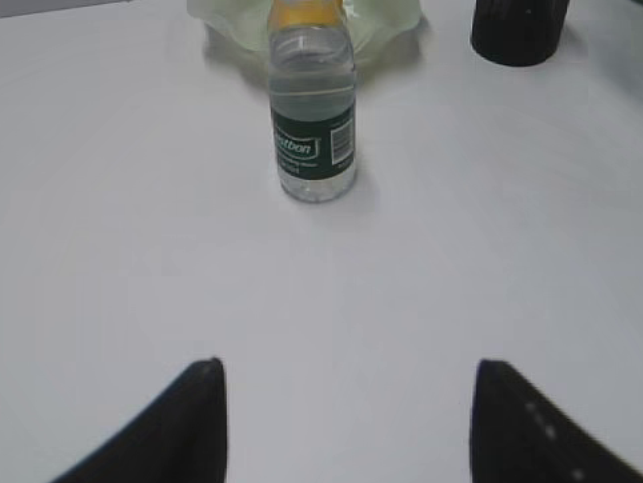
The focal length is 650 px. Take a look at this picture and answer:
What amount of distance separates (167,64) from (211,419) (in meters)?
0.54

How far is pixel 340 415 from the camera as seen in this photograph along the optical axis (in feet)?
1.22

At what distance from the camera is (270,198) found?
0.48 metres

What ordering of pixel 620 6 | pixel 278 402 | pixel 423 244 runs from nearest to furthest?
1. pixel 278 402
2. pixel 423 244
3. pixel 620 6

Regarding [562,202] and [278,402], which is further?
[562,202]

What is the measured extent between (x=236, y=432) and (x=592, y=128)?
36.5 cm

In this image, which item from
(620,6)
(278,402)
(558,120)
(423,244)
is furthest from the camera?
(620,6)

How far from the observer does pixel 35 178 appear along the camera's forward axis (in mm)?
502

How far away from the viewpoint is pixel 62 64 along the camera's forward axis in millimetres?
598

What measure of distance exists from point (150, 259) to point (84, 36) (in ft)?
0.96

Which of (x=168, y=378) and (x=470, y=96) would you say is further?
(x=470, y=96)

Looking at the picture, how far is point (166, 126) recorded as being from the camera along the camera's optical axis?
1.767 ft

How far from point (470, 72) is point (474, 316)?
25.9cm

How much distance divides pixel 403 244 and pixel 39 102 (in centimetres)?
33.8

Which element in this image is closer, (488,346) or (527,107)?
(488,346)

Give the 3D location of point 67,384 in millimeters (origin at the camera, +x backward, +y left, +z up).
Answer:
(-388, 148, -83)

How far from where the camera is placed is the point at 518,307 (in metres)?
0.41

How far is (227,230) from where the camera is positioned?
463 millimetres

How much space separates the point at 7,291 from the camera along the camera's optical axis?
434 millimetres

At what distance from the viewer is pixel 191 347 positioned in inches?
15.82

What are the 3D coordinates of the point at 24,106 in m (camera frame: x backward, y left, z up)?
(-0.560, 0.250, 0.114)

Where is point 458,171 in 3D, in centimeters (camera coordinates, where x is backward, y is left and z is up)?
(-49.5, -10.4, 5.3)

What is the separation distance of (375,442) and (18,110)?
0.41m
